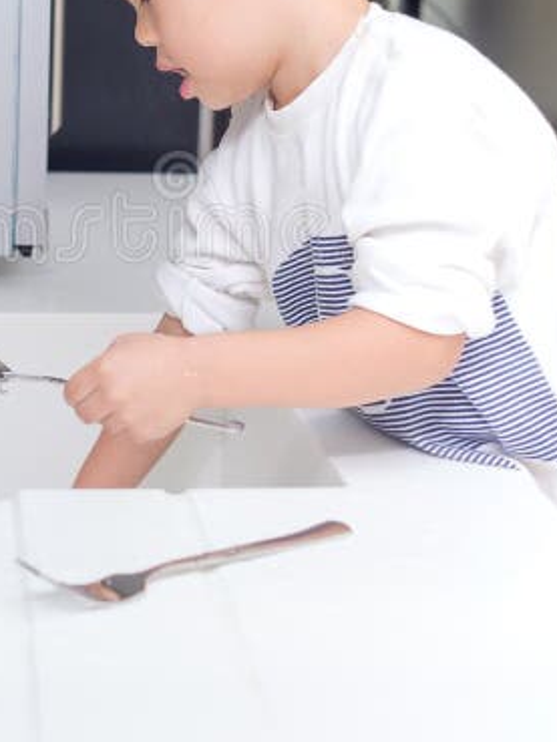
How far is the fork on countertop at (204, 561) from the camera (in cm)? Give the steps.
Endpoints: (25, 571), (351, 531)
True size ≈ 14.6 cm
Apparent size = √((351 − 25)² + (571 − 531)²) = 328 px
Focal length ≈ 1610 px
Depth = focal length × true size ÷ apparent size = 1610 × 14.6 ÷ 328 = 71.7 cm
